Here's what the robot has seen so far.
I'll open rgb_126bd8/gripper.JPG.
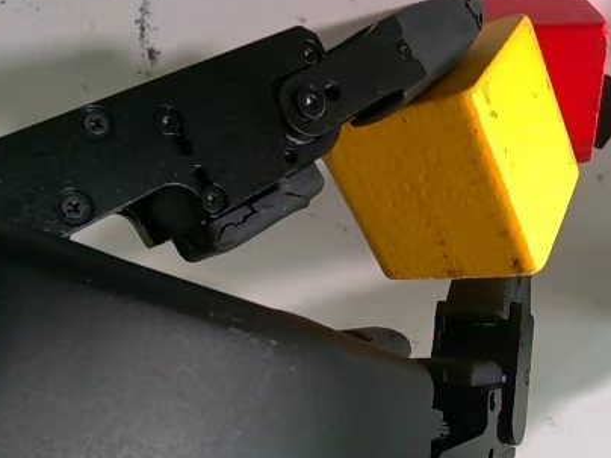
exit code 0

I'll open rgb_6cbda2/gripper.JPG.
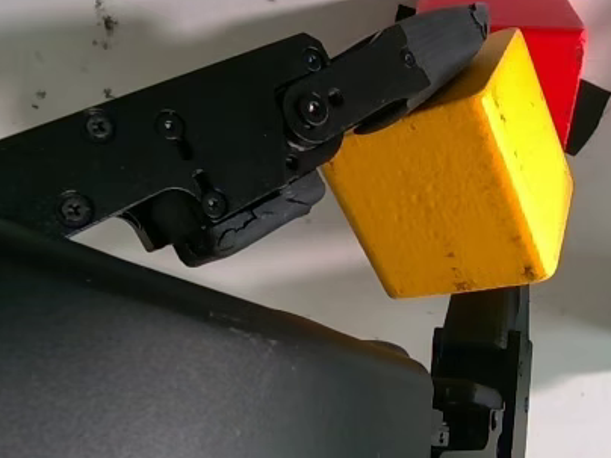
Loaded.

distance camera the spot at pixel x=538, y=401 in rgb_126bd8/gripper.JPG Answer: 31.2 centimeters
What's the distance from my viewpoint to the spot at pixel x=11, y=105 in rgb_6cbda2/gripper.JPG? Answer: 26.9 centimeters
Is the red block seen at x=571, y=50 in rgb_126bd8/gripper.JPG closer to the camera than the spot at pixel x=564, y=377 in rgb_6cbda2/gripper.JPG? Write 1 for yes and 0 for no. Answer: 1
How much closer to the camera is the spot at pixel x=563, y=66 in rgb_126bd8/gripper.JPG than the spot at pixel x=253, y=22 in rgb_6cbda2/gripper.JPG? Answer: 5.0 centimeters
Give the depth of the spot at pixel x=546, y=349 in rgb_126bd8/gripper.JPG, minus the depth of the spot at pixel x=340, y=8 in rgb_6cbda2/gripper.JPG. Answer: 7.9 centimeters
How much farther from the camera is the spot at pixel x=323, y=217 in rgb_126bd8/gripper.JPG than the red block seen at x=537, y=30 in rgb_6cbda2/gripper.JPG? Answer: 11.7 centimeters
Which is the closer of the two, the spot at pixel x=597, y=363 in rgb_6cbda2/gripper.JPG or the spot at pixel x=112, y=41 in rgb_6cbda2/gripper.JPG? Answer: the spot at pixel x=112, y=41 in rgb_6cbda2/gripper.JPG
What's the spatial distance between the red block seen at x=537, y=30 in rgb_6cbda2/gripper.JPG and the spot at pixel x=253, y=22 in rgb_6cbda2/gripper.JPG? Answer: 10.8 centimeters
